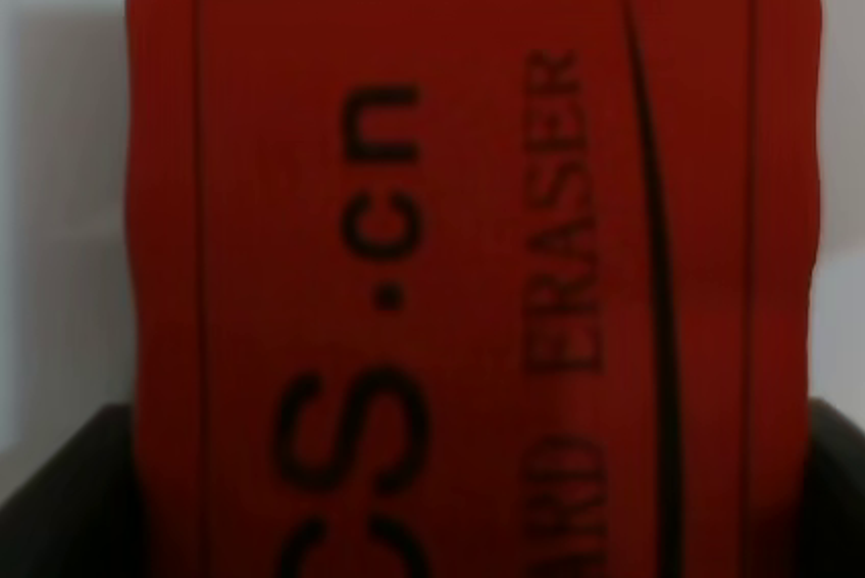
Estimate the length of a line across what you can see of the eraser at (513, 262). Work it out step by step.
True size ≈ 5.0 cm
Edge pixels: (131, 262), (812, 262)
Size in the image = 812 − 131 = 681 px
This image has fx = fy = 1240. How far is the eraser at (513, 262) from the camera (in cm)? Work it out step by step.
Distance = focal length × true size / size in the image = 1240 × 5.0 / 681 = 9.1 cm
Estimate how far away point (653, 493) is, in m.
0.092
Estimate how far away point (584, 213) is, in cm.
9.0
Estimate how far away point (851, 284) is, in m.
0.124
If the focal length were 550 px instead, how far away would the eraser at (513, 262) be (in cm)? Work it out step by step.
Distance = focal length × true size / size in the image = 550 × 5.0 / 681 = 4.0 cm
